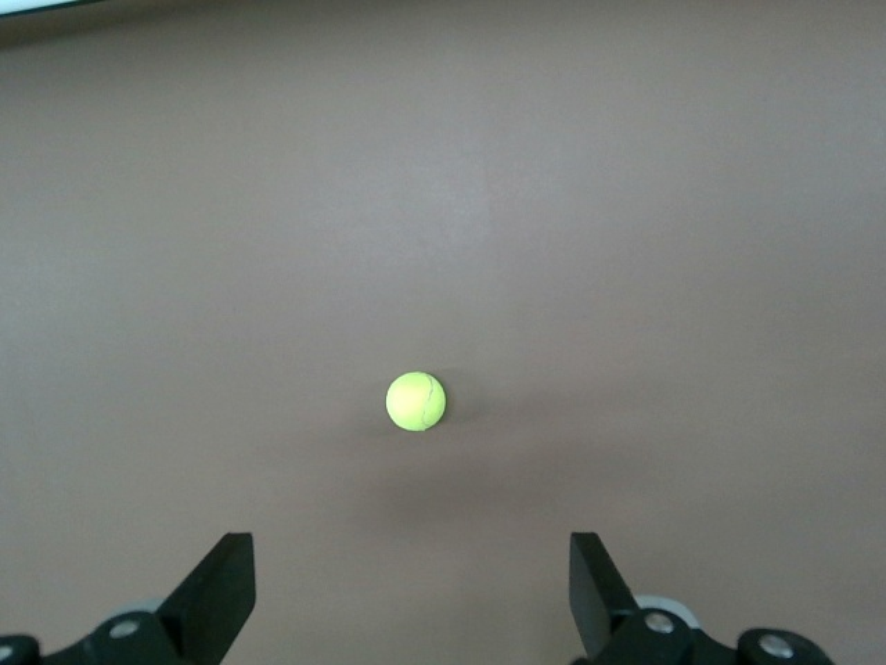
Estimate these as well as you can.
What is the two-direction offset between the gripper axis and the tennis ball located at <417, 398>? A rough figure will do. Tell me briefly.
Go 2 cm to the left and 4 cm down.

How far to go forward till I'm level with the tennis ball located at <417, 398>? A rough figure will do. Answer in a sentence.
The gripper's remaining advance to be level with the tennis ball located at <417, 398> is 41 cm.

